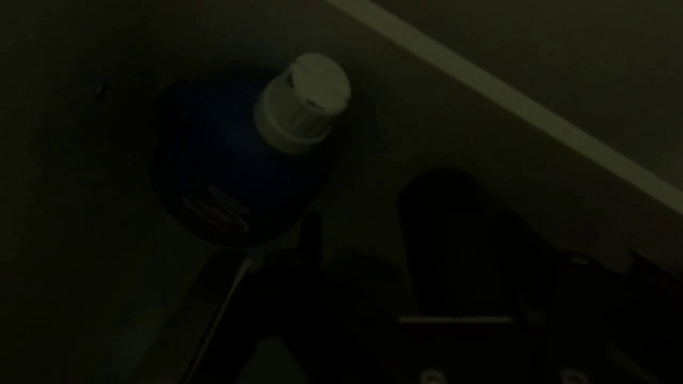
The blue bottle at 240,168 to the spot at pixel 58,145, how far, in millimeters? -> 70
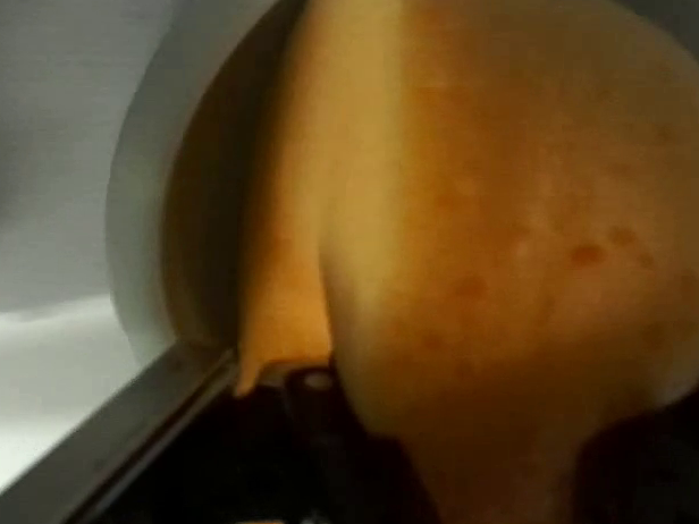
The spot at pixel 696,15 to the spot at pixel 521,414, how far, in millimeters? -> 104
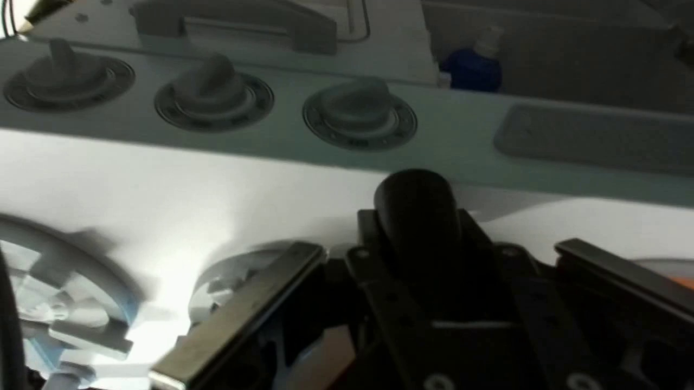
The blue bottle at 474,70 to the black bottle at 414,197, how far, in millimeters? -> 269
